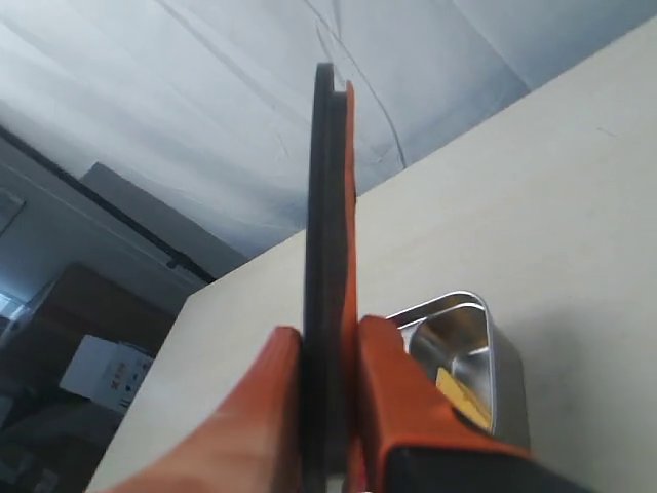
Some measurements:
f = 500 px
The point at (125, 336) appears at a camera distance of 74.2 inches.
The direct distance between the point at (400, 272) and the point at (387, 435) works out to 21.0 inches.
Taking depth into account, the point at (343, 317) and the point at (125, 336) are 77.7 inches apart.
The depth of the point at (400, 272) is 23.6 inches.
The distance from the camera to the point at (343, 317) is 4.1 inches.
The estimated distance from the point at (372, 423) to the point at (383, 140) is 29.3 inches.
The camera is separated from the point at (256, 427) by 3.0 inches.
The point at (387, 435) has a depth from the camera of 2.9 inches.
